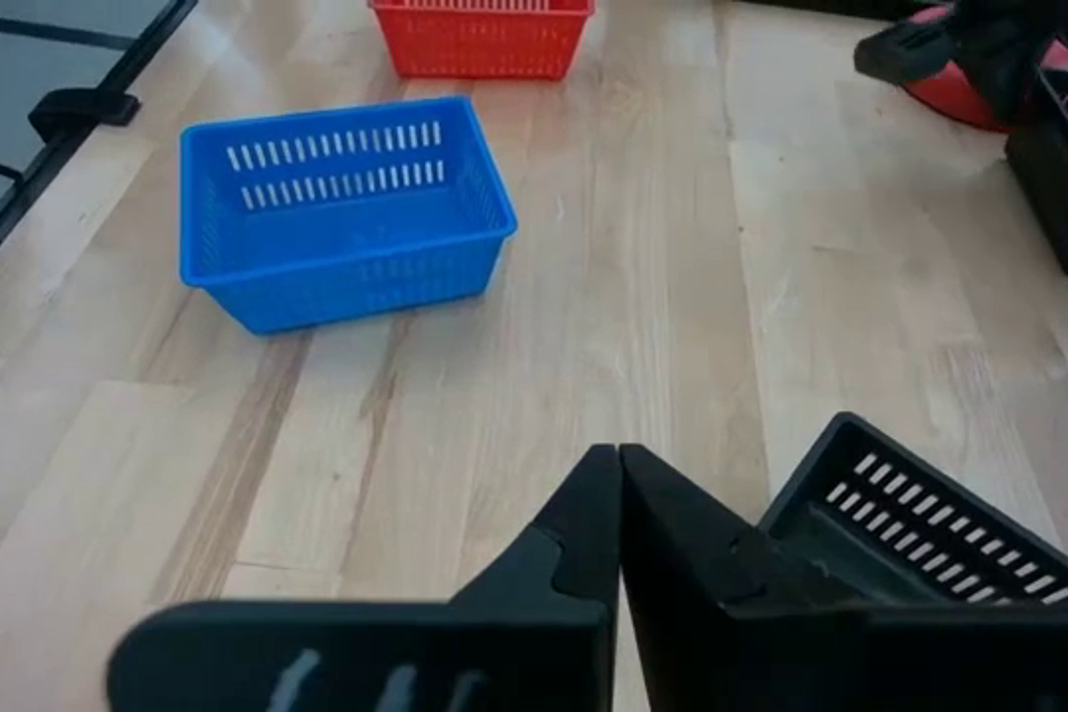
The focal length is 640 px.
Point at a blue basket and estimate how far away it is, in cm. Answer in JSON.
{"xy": [349, 224], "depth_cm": 37.3}
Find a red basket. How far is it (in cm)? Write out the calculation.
Location: (455, 38)
Edge pixels: (386, 39), (578, 39)
Apparent size = 578 − 386 = 192 px
Actual size ≈ 13.1 cm
Distance = focal length × actual size ÷ apparent size = 640 × 13.1 ÷ 192 = 43.7 cm
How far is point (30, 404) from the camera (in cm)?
29.3
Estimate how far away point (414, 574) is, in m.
0.266
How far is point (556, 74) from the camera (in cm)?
46.9
